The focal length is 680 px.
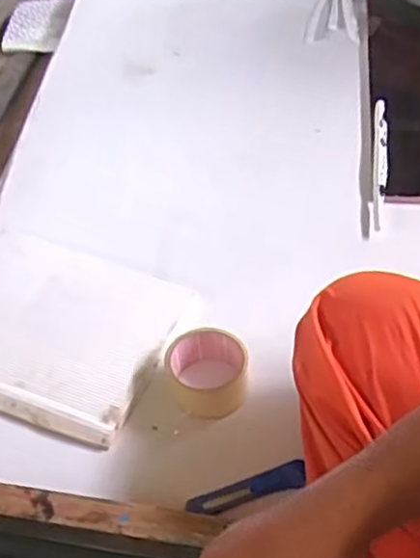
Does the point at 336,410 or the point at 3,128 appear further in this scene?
the point at 3,128

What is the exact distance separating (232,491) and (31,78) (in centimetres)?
90.5

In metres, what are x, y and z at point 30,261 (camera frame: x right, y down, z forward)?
(-0.215, -0.017, 0.834)

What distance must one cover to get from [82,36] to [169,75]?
0.16 m

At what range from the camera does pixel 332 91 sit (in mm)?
1048

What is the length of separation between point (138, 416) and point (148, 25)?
2.361ft

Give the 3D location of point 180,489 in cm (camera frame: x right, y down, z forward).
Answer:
(-3.1, 21.9, 68.2)

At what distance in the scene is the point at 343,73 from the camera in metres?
1.08

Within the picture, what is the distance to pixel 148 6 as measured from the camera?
118.8 cm

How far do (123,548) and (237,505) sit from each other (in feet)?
0.37

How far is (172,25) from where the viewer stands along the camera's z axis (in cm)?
116.5

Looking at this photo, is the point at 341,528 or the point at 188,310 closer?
the point at 341,528

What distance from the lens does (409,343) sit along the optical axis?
0.53 meters

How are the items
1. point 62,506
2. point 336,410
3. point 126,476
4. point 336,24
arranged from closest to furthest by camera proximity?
1. point 336,410
2. point 62,506
3. point 126,476
4. point 336,24

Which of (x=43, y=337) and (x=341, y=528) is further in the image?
(x=43, y=337)

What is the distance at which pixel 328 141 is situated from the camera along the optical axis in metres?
1.00

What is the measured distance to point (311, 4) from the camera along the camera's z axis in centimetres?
126.5

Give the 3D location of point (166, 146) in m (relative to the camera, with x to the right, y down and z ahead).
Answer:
(-0.061, -0.183, 1.006)

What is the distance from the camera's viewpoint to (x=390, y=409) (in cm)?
50.7

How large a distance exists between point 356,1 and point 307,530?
1.02 meters

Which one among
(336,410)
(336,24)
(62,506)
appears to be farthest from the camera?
(336,24)

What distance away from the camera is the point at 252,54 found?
1.11 metres

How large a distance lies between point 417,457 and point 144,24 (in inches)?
38.25
